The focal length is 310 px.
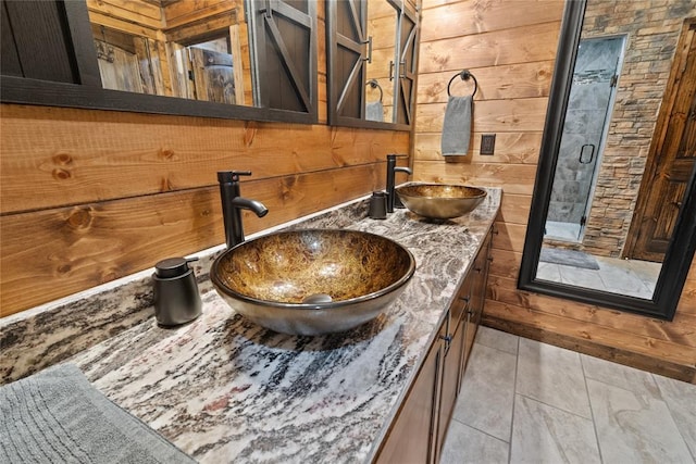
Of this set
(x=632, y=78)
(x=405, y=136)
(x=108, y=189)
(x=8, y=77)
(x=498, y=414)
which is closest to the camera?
(x=8, y=77)

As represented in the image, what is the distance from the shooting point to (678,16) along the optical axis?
2.41 metres

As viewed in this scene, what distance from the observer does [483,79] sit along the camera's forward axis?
171 centimetres

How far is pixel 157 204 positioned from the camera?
0.67 meters

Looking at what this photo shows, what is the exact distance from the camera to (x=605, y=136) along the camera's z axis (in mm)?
2879

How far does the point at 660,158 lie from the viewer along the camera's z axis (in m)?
2.58

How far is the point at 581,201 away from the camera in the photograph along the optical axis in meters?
3.47

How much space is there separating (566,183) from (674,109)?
1.12 metres

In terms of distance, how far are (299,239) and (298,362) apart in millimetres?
390

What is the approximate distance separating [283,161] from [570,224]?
149 inches

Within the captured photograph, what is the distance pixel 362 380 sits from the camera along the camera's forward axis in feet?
1.55

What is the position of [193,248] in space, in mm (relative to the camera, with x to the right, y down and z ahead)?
(-377, 40, 753)

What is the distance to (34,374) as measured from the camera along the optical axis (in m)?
0.49

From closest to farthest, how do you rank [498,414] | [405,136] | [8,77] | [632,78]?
1. [8,77]
2. [498,414]
3. [405,136]
4. [632,78]

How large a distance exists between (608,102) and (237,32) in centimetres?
363

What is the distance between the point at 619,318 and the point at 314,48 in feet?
6.70

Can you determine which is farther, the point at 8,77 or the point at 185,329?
the point at 185,329

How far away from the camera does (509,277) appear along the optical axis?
192 cm

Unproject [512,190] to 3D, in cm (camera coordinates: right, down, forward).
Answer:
(94, -24, 177)

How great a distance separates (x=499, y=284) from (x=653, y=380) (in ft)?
2.74

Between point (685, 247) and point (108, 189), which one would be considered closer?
point (108, 189)

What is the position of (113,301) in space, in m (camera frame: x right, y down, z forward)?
(-0.44, 0.13, 0.58)

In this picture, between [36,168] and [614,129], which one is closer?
[36,168]
